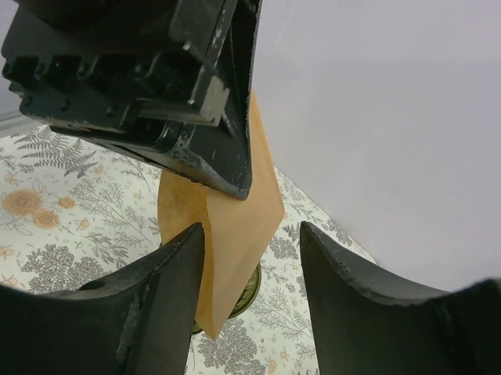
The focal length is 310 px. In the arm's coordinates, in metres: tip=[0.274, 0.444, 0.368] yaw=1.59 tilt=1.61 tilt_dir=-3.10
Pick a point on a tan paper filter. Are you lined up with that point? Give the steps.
Tan paper filter: pixel (239, 226)
Spot straight below the gripper: (233, 251)
Gap right in the picture ≈ 0.002 m
Gap up in the picture ≈ 0.015 m
Picture right, in the arm's axes = (cos(yaw), sin(yaw)) = (cos(1.59), sin(1.59)) = (-0.019, 1.000)
Picture up, in the arm's axes = (-sin(yaw), cos(yaw)) = (-1.000, -0.019)
Move = gap right × picture right + gap up × picture up = 0.002 × (-0.019, 1.000) + 0.015 × (-1.000, -0.019) = (-0.015, 0.002) m
Goal = tip + move = (0.274, 0.444) + (-0.015, 0.002) = (0.259, 0.446) m
Distance to move = √((-0.015)² + 0.002²) = 0.015 m
Lined up (within 0.02 m)? 0.015 < 0.02, so yes
